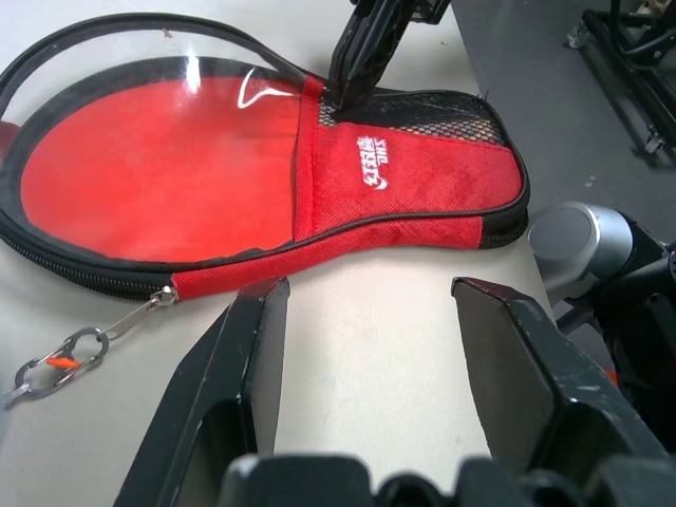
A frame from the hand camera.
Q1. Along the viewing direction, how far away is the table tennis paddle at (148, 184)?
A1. 20.3 centimetres

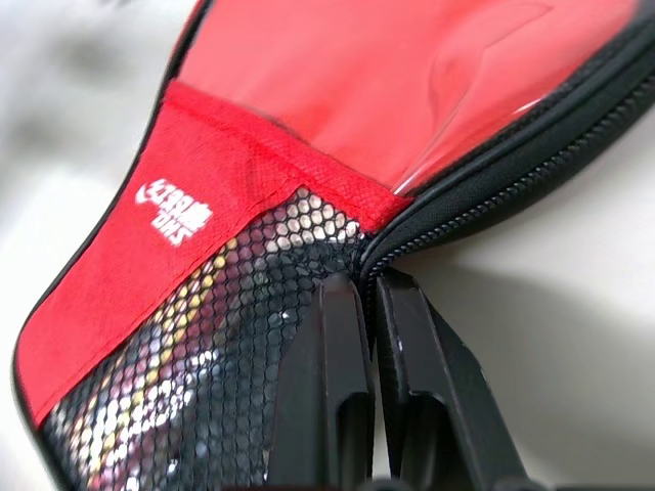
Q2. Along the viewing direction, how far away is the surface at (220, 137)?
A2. 12.4 centimetres

